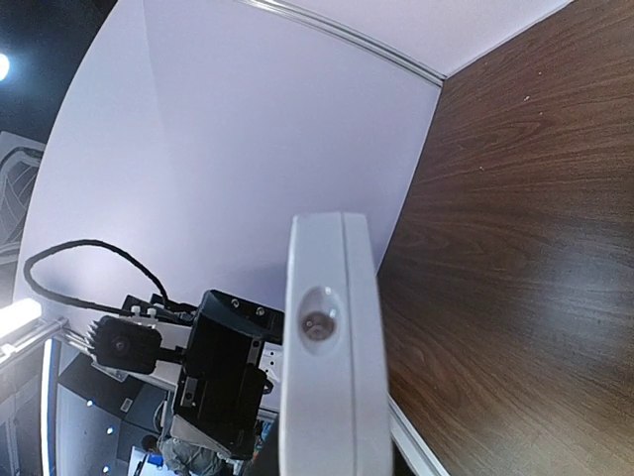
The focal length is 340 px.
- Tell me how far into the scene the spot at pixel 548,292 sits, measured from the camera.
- That's 30.0 cm.
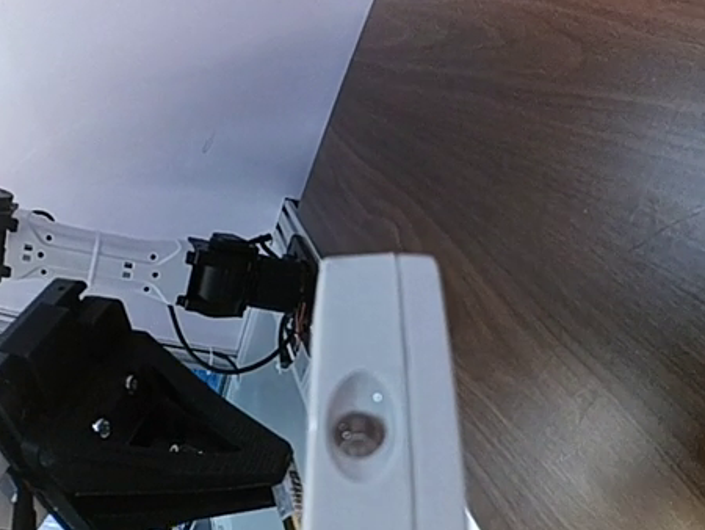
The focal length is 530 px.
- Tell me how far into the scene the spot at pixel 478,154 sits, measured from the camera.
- That's 36.6 cm.
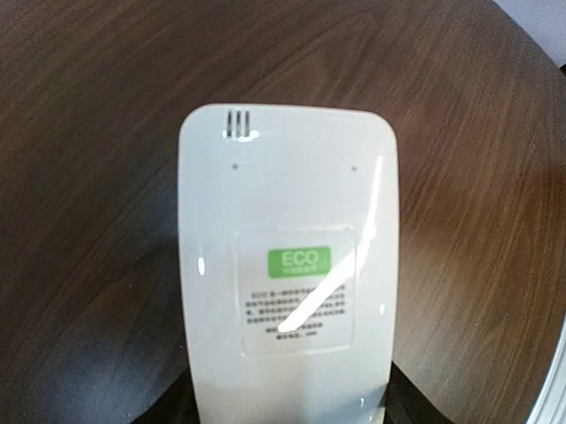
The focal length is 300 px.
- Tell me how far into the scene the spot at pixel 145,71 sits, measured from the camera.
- That's 14.1 cm.
